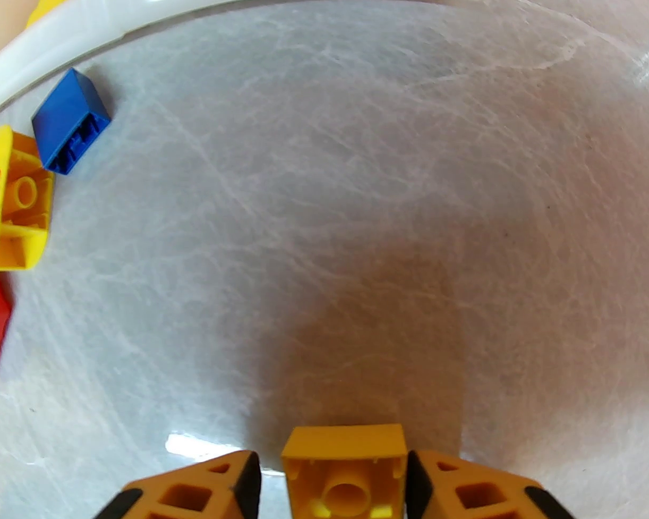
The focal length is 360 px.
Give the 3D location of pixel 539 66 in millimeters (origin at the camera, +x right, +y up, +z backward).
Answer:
(79, 73, -97)

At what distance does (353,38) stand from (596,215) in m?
0.103

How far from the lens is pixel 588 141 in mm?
94

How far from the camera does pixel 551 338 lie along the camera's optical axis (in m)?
0.094

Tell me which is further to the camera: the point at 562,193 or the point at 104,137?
the point at 104,137

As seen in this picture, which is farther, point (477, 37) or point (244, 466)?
point (477, 37)

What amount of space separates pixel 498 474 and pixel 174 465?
10.9 cm

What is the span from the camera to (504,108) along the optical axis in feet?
0.323

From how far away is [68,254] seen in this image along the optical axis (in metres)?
0.116

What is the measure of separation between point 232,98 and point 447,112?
0.233ft

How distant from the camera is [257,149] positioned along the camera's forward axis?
0.351ft

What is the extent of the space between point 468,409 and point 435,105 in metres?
0.095

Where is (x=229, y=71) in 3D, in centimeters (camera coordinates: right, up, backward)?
(-3.3, 6.7, -11.0)

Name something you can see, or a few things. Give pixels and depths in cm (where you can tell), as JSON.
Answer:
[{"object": "bins", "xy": [44, 50]}, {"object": "yellow brick", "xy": [343, 448], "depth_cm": 8.1}]

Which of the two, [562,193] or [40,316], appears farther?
[40,316]

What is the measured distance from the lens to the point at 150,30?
116mm

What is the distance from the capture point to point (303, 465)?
0.256 ft

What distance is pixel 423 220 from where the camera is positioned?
0.100 meters
